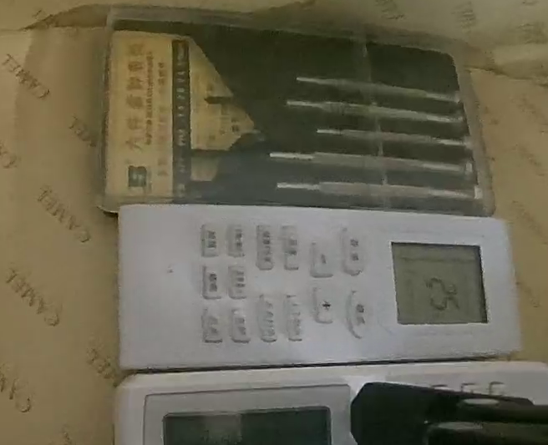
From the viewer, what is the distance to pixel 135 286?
6.07 inches

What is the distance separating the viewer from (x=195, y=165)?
0.182m

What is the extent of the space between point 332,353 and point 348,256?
0.088ft

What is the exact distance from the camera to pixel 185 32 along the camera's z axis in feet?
0.636

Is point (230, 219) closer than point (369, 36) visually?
Yes

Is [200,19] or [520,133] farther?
[520,133]

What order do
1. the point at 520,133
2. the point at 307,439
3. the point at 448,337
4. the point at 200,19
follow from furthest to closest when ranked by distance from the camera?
the point at 520,133
the point at 200,19
the point at 448,337
the point at 307,439

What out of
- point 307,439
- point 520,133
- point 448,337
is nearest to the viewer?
point 307,439

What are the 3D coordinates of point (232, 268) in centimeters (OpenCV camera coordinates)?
(-1.1, 1.2, 16.1)

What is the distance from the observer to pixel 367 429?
5.36 inches

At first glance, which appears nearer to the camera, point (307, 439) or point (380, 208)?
point (307, 439)

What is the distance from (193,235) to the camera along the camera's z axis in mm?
162

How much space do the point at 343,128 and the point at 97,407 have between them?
0.368ft

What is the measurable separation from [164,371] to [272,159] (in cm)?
7.2

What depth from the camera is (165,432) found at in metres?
0.143

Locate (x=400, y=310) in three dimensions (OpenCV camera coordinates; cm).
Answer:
(3.6, 2.4, 17.1)

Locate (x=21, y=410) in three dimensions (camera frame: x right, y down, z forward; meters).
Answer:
(-0.070, 0.050, 0.156)

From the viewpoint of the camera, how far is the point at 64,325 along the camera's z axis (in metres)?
0.165

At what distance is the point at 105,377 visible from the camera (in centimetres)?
16.4

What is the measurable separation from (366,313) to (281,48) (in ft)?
0.299

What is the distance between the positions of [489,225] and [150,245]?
102 millimetres

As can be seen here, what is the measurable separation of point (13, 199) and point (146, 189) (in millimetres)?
40

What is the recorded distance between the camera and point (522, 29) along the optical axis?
20.8cm
